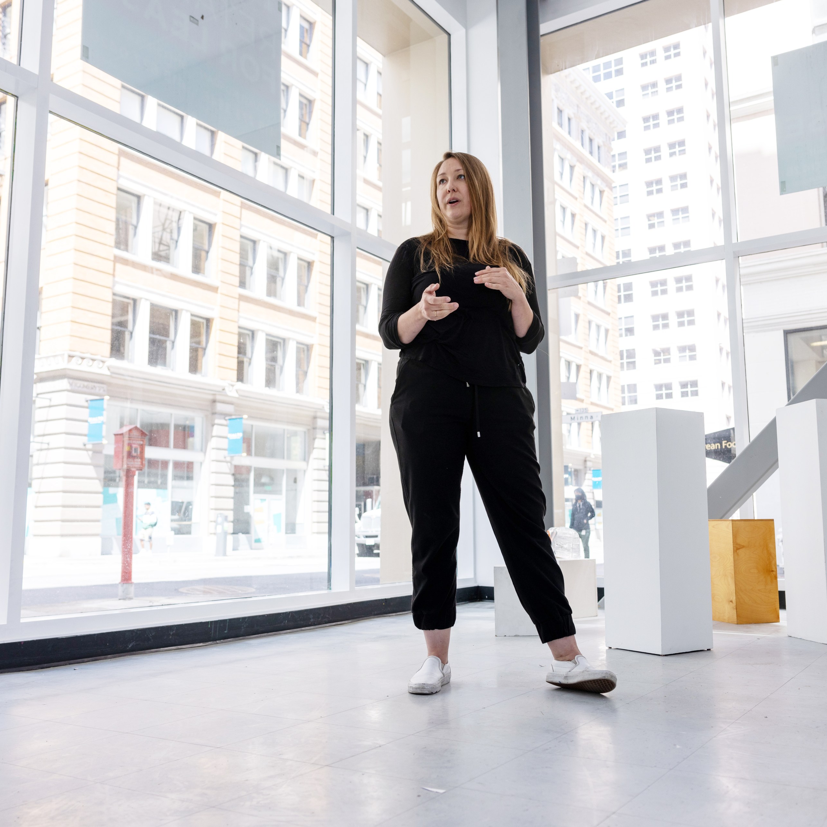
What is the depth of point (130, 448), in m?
3.281
